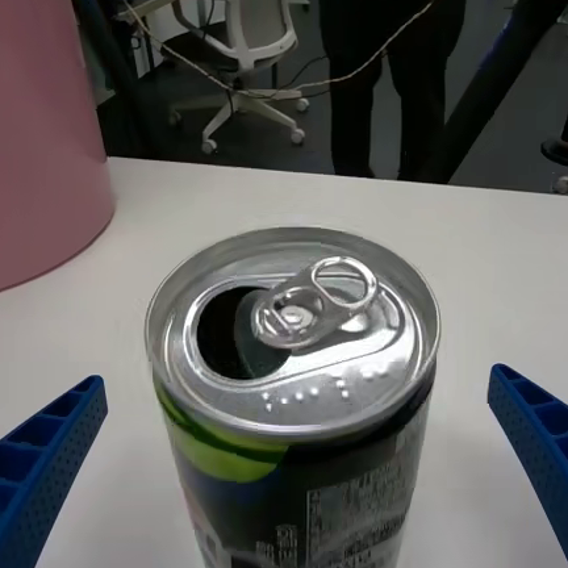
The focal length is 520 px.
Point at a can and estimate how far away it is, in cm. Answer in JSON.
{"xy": [296, 406], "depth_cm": 7.8}
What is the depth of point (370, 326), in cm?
9.2
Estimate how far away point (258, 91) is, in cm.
255.1
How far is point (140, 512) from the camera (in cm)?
16.7
